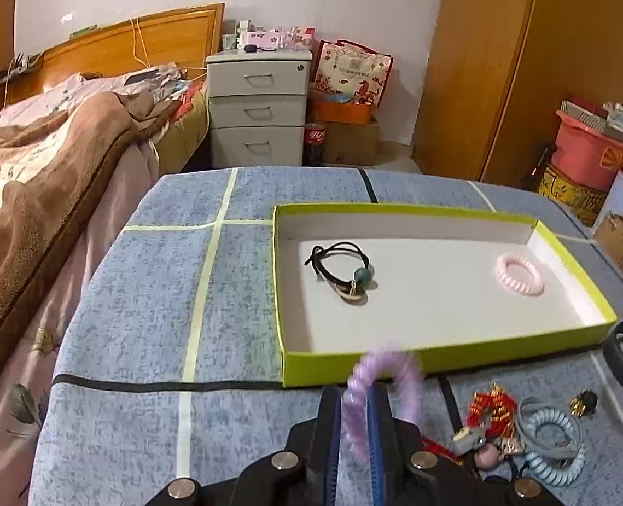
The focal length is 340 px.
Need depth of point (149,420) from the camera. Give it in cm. 15.6 cm from the camera.
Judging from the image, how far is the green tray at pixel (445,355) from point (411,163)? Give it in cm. 174.1 cm
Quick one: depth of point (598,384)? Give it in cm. About 17.9 cm.
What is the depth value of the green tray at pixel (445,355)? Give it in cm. 17.5 cm from the camera.
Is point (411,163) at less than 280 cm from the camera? Yes.
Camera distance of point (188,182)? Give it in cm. Point (188,182) sits about 37.3 cm away.
